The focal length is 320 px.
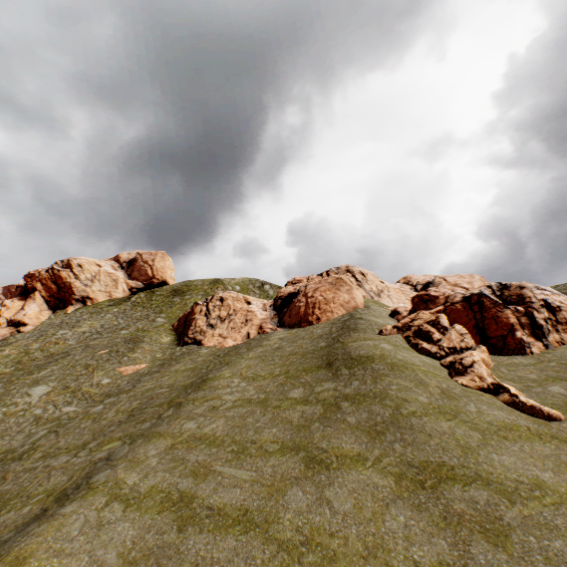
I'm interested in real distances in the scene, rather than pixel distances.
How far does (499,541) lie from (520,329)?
61.1ft

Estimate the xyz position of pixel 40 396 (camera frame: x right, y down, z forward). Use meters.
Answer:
(-19.29, 9.04, 25.96)

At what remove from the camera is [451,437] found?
451 inches

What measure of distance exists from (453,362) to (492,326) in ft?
27.2

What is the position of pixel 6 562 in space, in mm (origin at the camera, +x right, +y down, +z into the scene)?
(-7336, 7431, 8658)

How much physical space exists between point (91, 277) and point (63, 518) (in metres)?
62.5

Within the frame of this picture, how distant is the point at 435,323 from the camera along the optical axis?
67.2ft

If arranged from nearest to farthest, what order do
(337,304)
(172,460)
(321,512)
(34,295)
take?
(321,512)
(172,460)
(337,304)
(34,295)

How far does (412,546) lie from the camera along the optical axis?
7965mm

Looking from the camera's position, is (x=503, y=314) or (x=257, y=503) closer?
(x=257, y=503)

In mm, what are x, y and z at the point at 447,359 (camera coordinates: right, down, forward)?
(9445, 4399, 17935)

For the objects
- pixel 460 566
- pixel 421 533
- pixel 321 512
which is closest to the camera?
pixel 460 566

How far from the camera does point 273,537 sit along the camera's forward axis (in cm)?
862

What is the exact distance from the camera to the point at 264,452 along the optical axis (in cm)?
1228

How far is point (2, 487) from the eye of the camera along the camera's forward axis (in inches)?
591

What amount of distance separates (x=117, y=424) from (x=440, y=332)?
20.1 m

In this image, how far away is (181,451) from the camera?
13.2 m

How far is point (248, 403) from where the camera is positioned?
1663 cm

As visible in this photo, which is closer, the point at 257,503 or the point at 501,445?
the point at 257,503

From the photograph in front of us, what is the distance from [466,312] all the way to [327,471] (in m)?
19.5

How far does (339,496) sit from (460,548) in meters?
3.35

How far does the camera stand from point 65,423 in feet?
69.8

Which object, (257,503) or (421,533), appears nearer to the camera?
(421,533)
